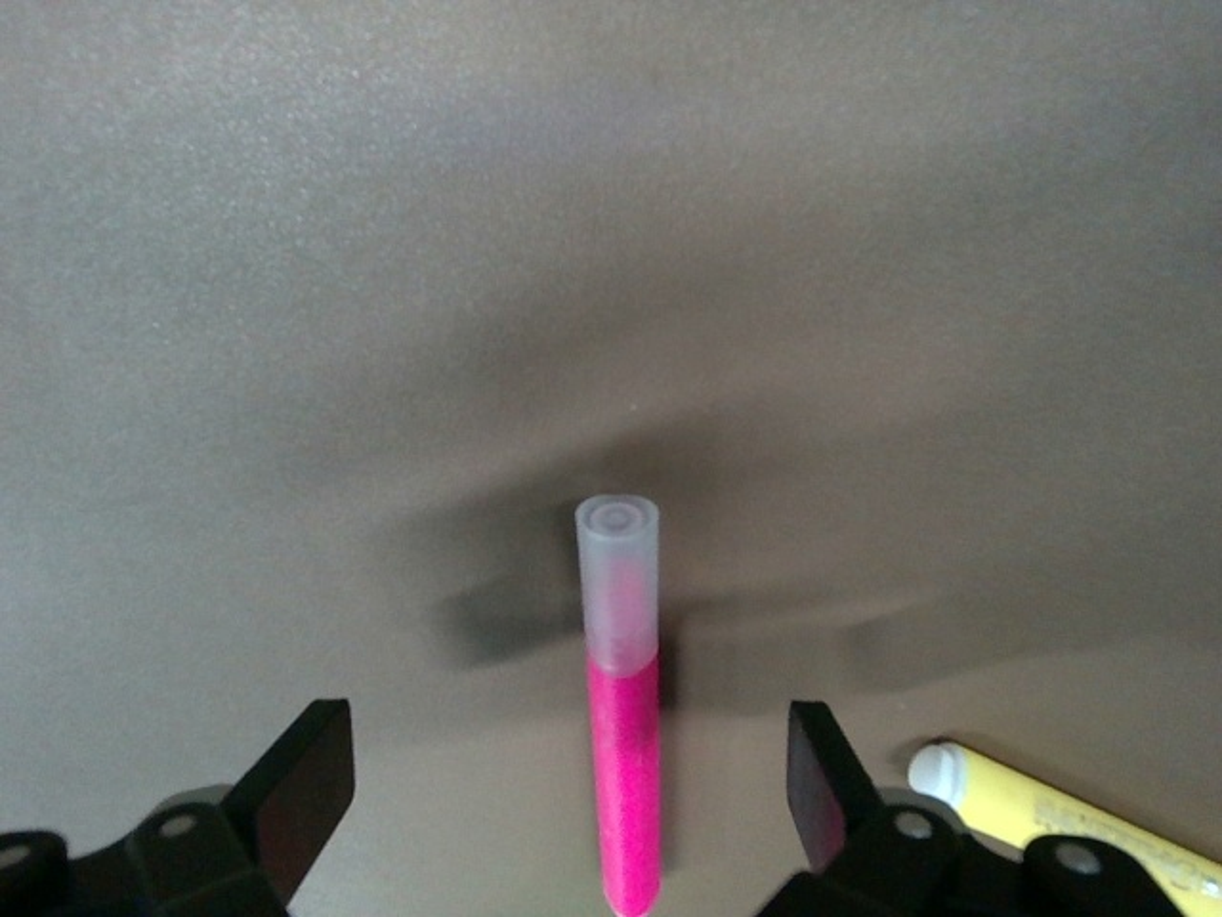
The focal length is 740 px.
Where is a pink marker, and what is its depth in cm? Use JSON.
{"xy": [617, 526], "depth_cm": 14.3}
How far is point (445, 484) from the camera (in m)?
0.150
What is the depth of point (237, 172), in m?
0.122
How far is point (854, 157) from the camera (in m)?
0.110
